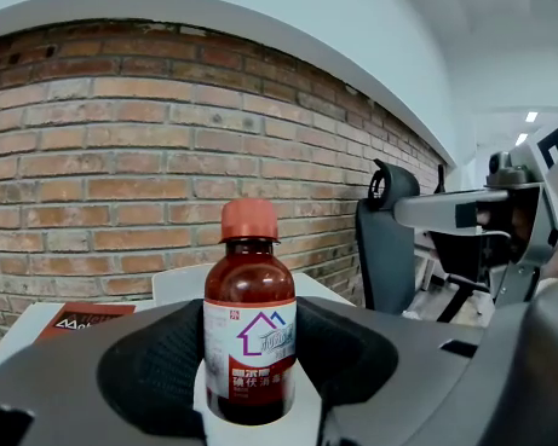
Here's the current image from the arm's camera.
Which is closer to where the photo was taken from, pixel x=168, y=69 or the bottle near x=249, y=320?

I'd say the bottle near x=249, y=320.

